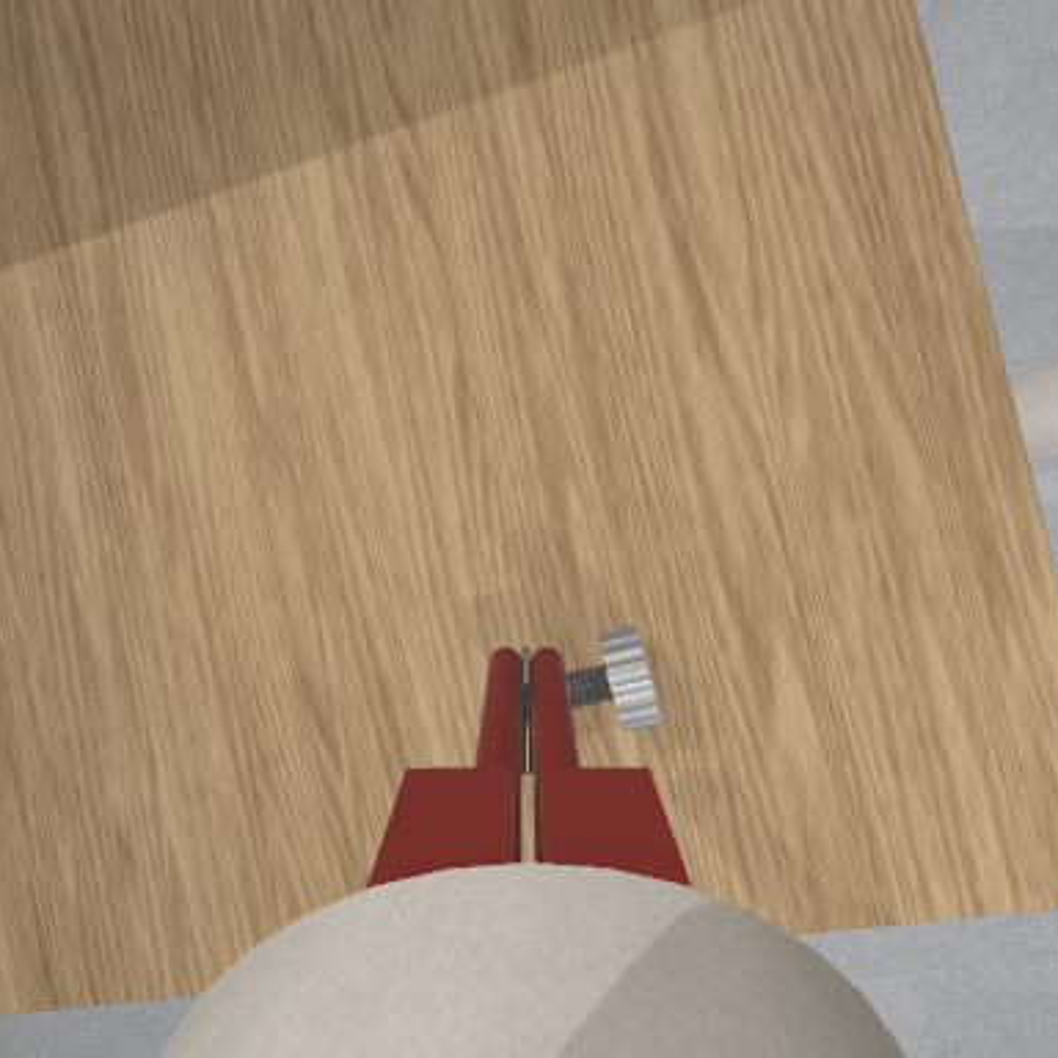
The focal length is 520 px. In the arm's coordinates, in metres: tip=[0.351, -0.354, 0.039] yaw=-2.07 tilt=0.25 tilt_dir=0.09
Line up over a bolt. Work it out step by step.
Bolt: at (624, 681)
Going straight down, the gripper lands at: (556, 611)
Error right in the image ≈ 0.034 m
Error up in the image ≈ -0.024 m
Image right, in the arm's axes = (cos(yaw), sin(yaw)) = (cos(-2.07), sin(-2.07)) = (-0.479, -0.878)
Image up, in the arm's axes = (-sin(yaw), cos(yaw)) = (0.878, -0.479)
Move = error right × image right + error up × image up = 0.034 × (-0.479, -0.878) + (-0.024) × (0.878, -0.479) = (-0.037, -0.018) m
New position = tip + move = (0.351, -0.354) + (-0.037, -0.018) = (0.314, -0.372) m
Distance to move = √((-0.037)² + (-0.018)²) = 0.041 m
Lined up to begin with (within 0.02 m)? 0.041 ≥ 0.02, so no
